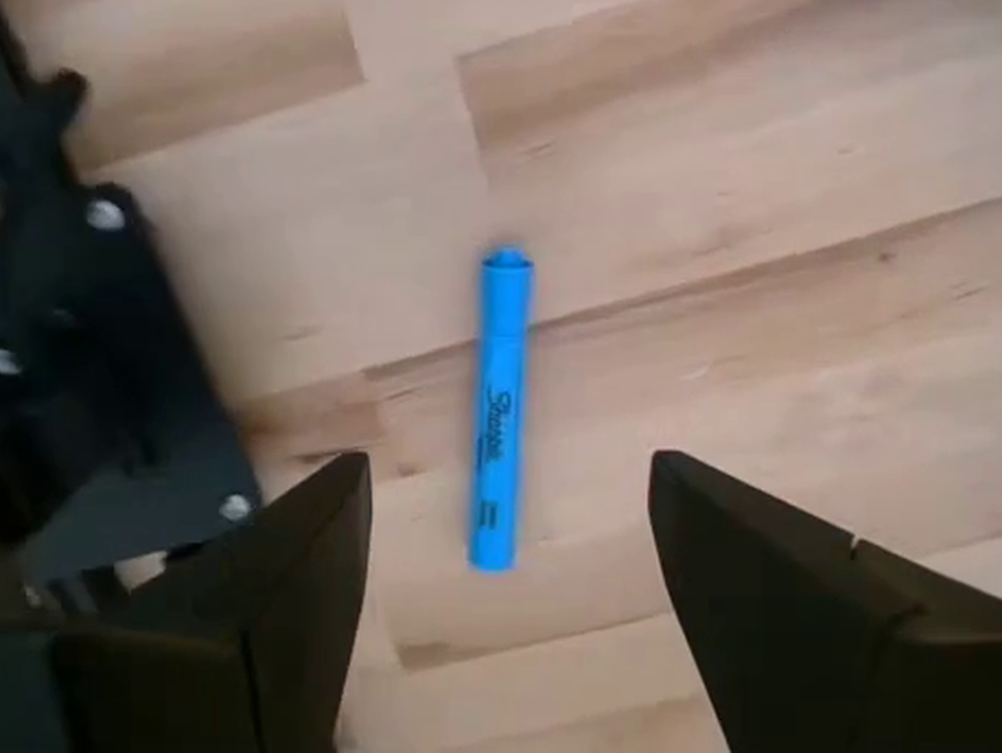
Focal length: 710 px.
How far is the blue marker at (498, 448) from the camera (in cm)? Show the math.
True size ≈ 12.5 cm
Edges: (494, 572), (507, 246)
Size in pixels = √((507 - 494)² + (572 - 246)²) = 326 px
Distance = focal length · true size / size in pixels = 710 · 12.5 / 326 = 27.2 cm
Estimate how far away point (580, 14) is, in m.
0.226
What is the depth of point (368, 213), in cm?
24.7
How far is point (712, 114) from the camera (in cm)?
23.6
